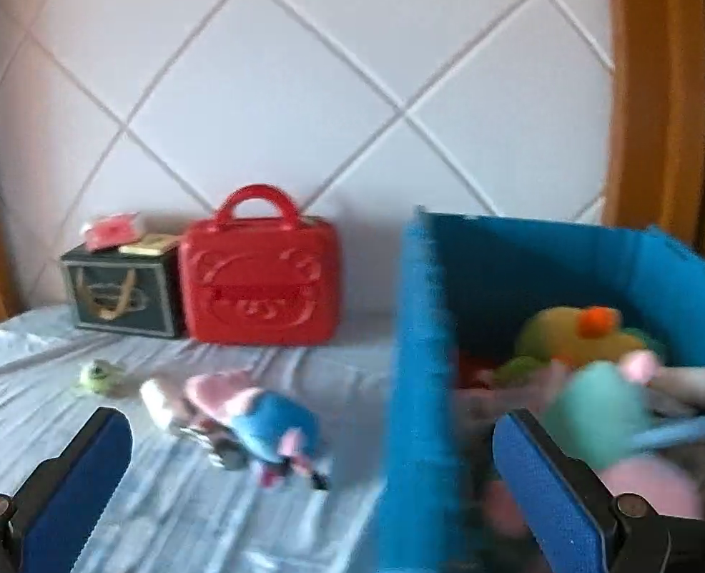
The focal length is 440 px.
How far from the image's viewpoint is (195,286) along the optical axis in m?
0.774

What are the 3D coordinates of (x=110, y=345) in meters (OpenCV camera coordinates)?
(-0.505, 0.127, 0.821)

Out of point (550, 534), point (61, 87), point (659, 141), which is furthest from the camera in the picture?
point (61, 87)

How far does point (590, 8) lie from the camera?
0.699 meters

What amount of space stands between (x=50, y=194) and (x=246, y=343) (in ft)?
2.137

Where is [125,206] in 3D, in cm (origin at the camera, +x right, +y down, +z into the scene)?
(-52.3, -18.6, 91.3)

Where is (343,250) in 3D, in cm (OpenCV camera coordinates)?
(-1.9, -7.6, 93.9)

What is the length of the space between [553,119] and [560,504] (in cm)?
90.8

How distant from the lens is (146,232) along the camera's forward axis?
0.933m

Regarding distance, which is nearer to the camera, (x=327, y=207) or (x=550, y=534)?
(x=550, y=534)

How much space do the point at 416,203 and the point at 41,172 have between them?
91.7 cm

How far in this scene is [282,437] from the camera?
52.7 cm

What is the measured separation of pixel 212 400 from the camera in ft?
1.877

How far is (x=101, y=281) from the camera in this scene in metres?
0.816

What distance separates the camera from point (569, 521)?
7.3 centimetres

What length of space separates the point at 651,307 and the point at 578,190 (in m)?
0.385

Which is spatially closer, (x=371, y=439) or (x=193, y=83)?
(x=371, y=439)

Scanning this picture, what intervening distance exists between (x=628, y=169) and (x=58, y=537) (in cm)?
94.0

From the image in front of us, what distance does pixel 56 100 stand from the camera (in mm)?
809

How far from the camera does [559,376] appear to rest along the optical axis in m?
0.429

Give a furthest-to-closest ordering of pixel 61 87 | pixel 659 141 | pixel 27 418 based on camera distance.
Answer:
pixel 61 87, pixel 659 141, pixel 27 418

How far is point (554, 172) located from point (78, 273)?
104.1cm

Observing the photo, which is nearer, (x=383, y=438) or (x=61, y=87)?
(x=383, y=438)
